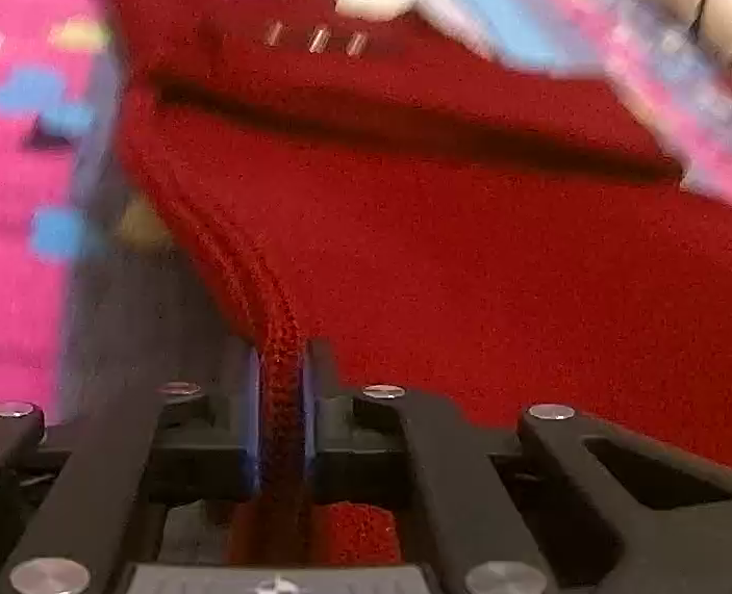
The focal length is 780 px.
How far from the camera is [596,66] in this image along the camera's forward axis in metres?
0.914

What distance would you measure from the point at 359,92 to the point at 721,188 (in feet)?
1.544

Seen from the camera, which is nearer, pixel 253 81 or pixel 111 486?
pixel 111 486

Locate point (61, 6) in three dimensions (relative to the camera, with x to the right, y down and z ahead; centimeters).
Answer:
(-22.6, -21.2, 51.4)

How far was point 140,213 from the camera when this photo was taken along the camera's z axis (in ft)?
1.260

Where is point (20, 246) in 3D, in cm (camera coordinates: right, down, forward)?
(-15.9, -2.0, 33.3)

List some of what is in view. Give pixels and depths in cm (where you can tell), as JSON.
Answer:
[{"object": "small pale buttons", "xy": [316, 41], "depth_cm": 55.3}, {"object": "red knit garment", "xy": [513, 260]}]

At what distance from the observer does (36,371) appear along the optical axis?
11.50 inches

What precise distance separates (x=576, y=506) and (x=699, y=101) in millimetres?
1088

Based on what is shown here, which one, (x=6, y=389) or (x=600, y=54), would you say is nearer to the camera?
(x=6, y=389)

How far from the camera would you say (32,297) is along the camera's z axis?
317 millimetres

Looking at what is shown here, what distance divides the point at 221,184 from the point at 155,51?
12.0cm

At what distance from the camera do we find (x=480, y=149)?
1.777 feet

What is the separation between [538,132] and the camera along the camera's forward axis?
1.838 feet

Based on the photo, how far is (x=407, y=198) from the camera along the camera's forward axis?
466 mm

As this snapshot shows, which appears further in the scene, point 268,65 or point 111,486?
point 268,65

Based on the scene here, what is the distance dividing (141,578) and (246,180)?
365 mm

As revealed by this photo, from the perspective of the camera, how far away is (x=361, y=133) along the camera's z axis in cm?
50.0
